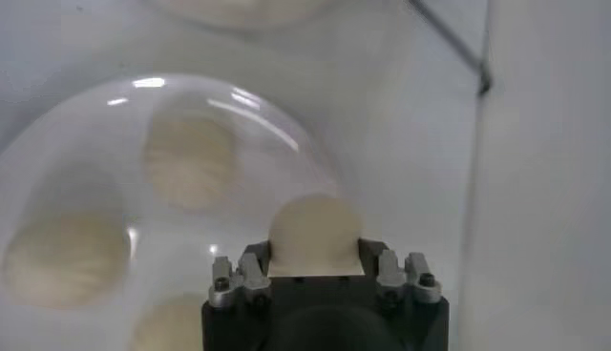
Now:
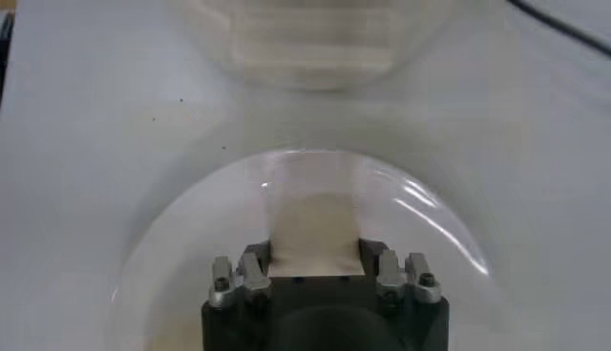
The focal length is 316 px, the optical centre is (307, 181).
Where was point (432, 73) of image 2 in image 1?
[328, 32]
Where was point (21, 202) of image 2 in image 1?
out of view
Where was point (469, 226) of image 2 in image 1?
[337, 166]
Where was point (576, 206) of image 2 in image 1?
[421, 161]
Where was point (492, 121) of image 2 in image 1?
[370, 82]
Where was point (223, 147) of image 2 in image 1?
[122, 63]
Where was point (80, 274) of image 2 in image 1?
out of view
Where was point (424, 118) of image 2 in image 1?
[314, 70]
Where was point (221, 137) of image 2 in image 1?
[120, 54]
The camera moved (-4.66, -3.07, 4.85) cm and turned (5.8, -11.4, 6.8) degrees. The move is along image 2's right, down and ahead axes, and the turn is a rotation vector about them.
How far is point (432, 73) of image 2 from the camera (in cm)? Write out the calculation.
Match in image 1: (328, 32)
Lens distortion: small
Without the rotation = (328, 32) rotated by (-5.8, 11.4, -6.8) degrees = (374, 61)
Disparity in x = 374 − 432 = -58 px
Pixels from centre = 374 − 307 = 67 px
Depth = (focal length × move right − pixels from centre × move ahead) ÷ disparity = (316 × (-4.66) − 67 × 4.85) ÷ (-58) = (-1472.56 − 324.95) ÷ (-58) = -1797.51 ÷ (-58) = 31.0 cm
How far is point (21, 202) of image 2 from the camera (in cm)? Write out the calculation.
Match in image 1: out of view, so can't triangulate
Estimated depth ≈ 27.0 cm
